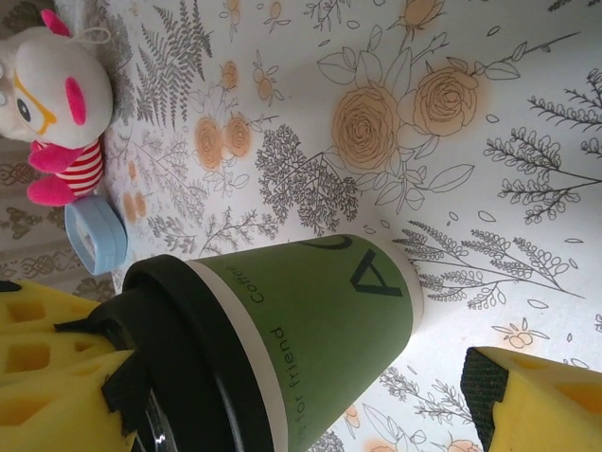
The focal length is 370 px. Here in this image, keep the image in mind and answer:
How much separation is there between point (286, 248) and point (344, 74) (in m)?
0.09

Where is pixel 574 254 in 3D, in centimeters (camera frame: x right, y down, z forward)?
(9.3, 1.0, 12.5)

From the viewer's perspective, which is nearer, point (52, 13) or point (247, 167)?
point (247, 167)

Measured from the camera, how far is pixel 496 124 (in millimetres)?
134

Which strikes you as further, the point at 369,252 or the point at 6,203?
the point at 6,203

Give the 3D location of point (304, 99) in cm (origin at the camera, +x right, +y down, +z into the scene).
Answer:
(0.2, -6.9, 20.1)

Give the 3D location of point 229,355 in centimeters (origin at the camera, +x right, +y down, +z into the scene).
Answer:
(-1.9, 3.4, 9.6)

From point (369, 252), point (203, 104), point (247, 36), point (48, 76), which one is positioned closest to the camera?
point (369, 252)

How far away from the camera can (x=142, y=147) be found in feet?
1.25

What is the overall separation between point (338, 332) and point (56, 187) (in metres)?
0.44

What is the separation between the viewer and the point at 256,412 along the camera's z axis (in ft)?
0.31

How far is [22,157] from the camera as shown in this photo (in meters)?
0.55

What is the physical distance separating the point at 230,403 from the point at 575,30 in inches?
5.81

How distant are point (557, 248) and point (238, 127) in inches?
7.72

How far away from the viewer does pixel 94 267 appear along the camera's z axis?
500mm

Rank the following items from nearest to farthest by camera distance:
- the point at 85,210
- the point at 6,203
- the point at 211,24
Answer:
1. the point at 211,24
2. the point at 85,210
3. the point at 6,203

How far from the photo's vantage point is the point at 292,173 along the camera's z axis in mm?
221

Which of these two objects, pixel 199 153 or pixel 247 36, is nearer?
pixel 247 36

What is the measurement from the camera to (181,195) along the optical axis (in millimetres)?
336

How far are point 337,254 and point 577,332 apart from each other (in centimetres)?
9.0

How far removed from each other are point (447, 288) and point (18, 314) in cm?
16.4

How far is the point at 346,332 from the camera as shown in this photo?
12.6 centimetres

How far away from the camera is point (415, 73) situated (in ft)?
0.50
